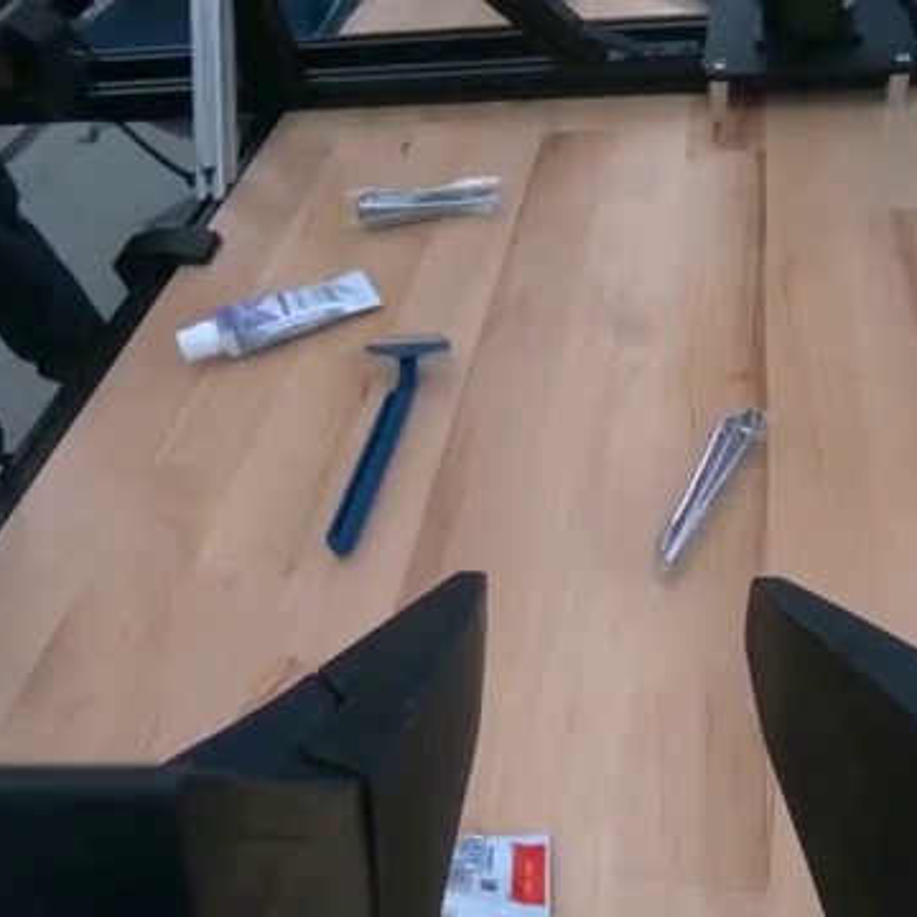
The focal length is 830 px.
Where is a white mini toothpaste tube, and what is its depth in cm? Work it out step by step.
Pixel: (248, 327)
Edge pixels: (180, 345), (374, 292)
Apparent span = √((374 - 180)² + (345 - 292)²) = 201 px
True span ≈ 9.9 cm
Distance from the camera = focal length × true span / apparent span = 830 × 9.9 / 201 = 40.9 cm
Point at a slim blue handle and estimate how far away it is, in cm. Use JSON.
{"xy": [362, 492], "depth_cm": 34.5}
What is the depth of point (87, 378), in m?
0.421
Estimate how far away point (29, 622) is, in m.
0.330
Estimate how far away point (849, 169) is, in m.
0.460
